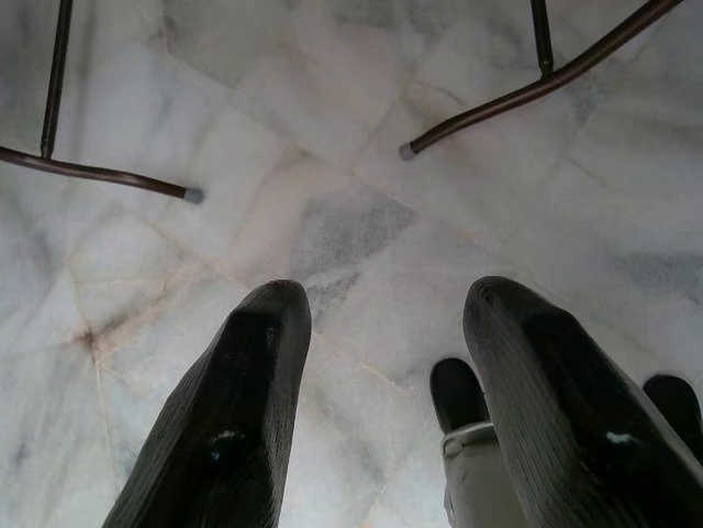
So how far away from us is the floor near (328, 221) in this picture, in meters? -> roughly 0.753m
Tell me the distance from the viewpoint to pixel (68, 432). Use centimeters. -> roughly 75.6cm
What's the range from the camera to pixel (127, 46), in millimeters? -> roughly 897mm
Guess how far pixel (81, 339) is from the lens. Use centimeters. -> roughly 78.9cm
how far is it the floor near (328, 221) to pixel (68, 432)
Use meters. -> roughly 0.570m
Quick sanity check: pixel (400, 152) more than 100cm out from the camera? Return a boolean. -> false
